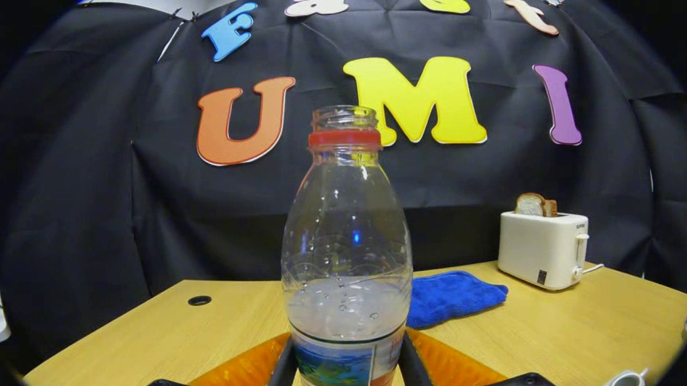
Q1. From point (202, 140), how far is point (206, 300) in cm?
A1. Roughly 43.6 centimetres.

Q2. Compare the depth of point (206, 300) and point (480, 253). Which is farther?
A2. Point (480, 253).

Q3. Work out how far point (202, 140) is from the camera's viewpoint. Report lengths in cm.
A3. Roughly 57.5 centimetres.

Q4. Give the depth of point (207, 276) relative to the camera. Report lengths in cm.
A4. Roughly 57.8 centimetres.

